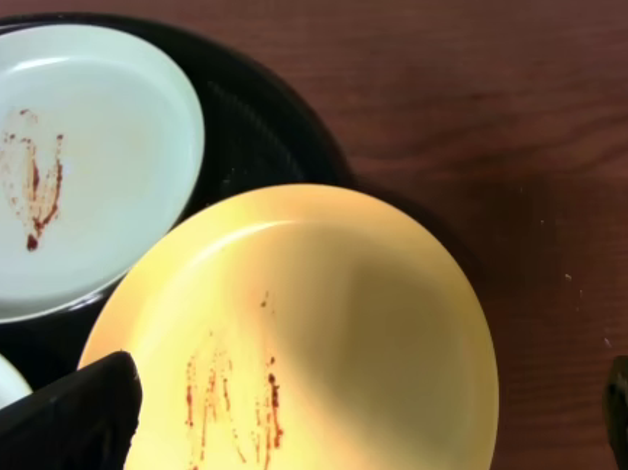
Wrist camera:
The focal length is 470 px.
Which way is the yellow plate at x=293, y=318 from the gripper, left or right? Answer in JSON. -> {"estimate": "left"}
